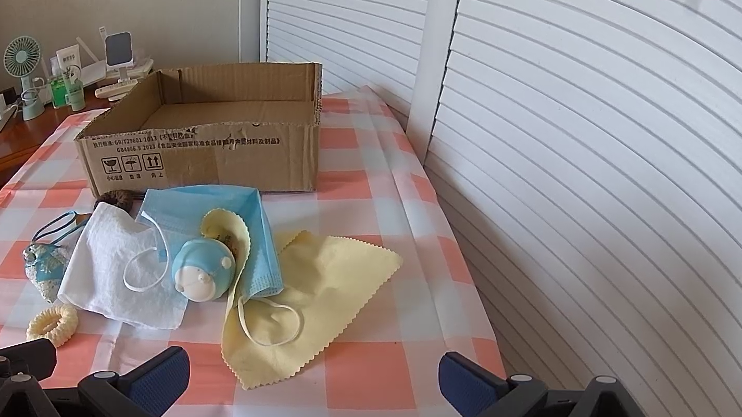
- Let me know the depth of the yellow cloth located at (329,275).
- 11.7 inches
- Which one's nearer, the cardboard box or the cream scrunchie?
- the cream scrunchie
- how wide the round blue-and-white toy is?
- 1.8 inches
